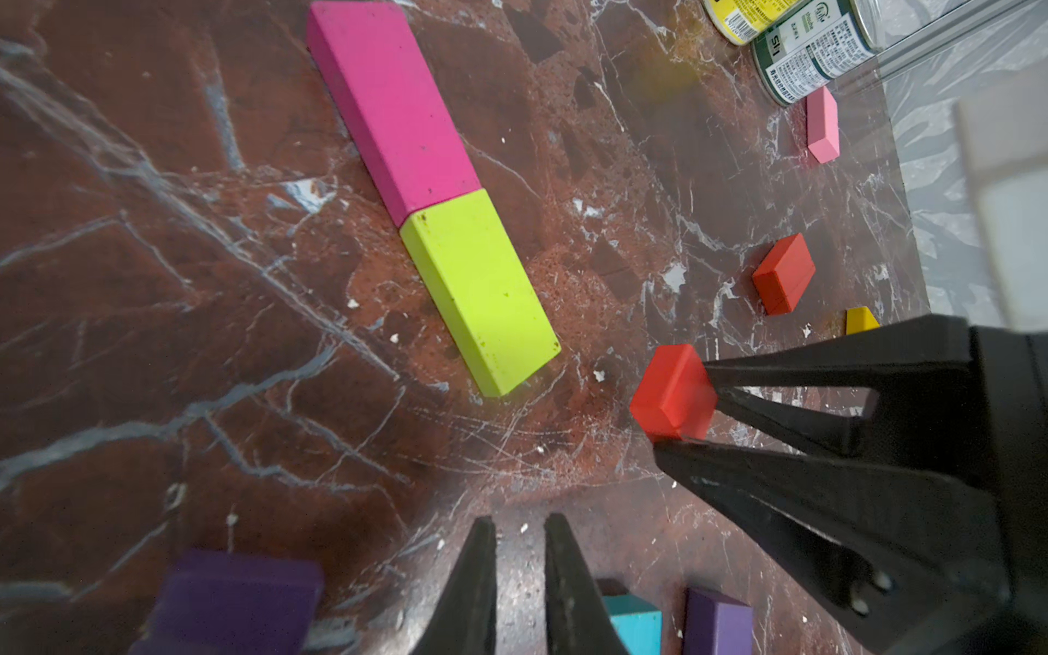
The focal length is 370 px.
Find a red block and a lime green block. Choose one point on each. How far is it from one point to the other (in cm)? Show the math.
Red block: at (674, 399), depth ≈ 12.9 cm
Lime green block: at (467, 262), depth ≈ 11.6 cm
Offset in the image plane ≈ 8.3 cm
Depth offset = 12.9 - 11.6 = 1.3 cm
Total distance = sqrt(offset in the image plane^2 + depth offset^2) = sqrt(8.3^2 + 1.3^2) = 8.4 cm
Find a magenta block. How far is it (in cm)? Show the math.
Position in the image: (362, 44)
Opposite edges: (344, 120), (432, 78)
Apparent span = sqrt((432 - 344)^2 + (120 - 78)^2) = 98 px
Real span ≈ 3.1 cm
Distance from the camera = focal length * real span / apparent span = 370 * 3.1 / 98 = 11.7 cm
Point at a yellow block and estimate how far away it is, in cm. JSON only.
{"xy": [857, 317], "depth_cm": 31.8}
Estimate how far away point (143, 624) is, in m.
0.08
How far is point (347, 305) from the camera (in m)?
0.11
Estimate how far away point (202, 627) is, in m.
0.07
